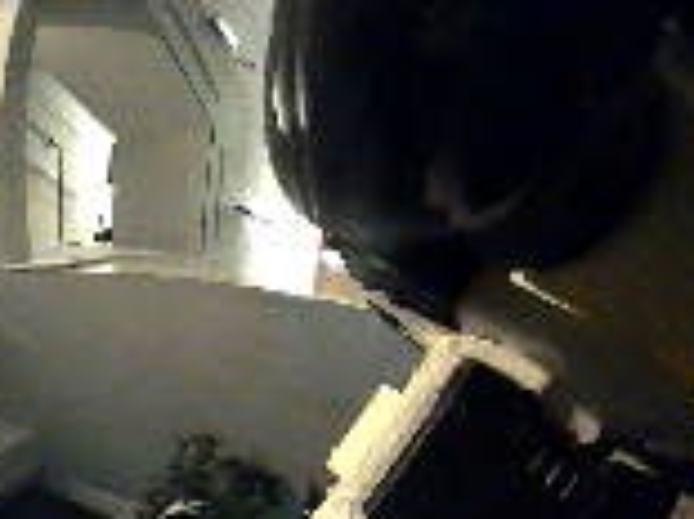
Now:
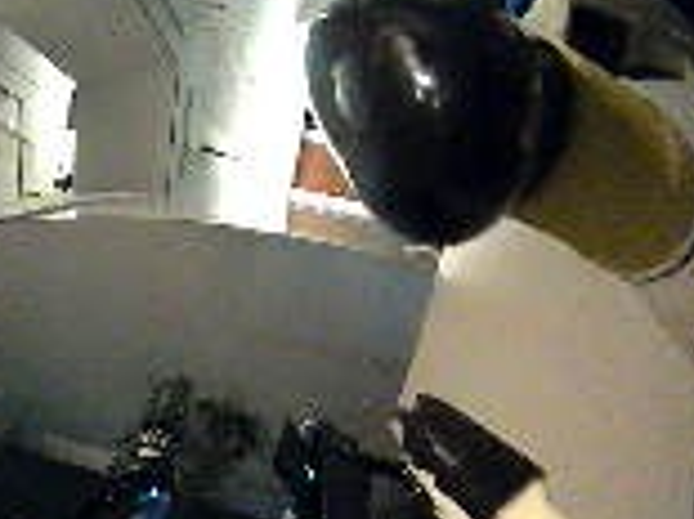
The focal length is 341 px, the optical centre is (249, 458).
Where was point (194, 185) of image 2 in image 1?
[227, 247]
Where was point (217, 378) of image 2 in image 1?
[243, 436]
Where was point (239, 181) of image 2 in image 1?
[270, 245]
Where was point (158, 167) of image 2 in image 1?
[194, 228]
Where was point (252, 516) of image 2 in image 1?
out of view
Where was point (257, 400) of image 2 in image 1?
[282, 461]
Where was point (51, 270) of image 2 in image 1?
[87, 322]
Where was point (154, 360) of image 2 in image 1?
[182, 414]
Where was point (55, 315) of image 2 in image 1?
[89, 365]
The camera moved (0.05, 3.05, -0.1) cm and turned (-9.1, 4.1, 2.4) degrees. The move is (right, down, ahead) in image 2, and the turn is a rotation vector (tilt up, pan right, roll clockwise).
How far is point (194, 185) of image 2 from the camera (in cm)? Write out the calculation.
In image 1: (227, 247)
Lens distortion: too large to triangulate
Estimated depth ≈ 373.8 cm
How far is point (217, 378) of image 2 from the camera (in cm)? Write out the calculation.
In image 1: (243, 436)
Lens distortion: small
Corrected for the turn = (243, 436) rotated by (9.1, -4.1, -2.4) degrees = (216, 381)
Disparity in y = 381 - 378 = 3 px, too small to triangulate
Estimated depth ≈ 209.8 cm
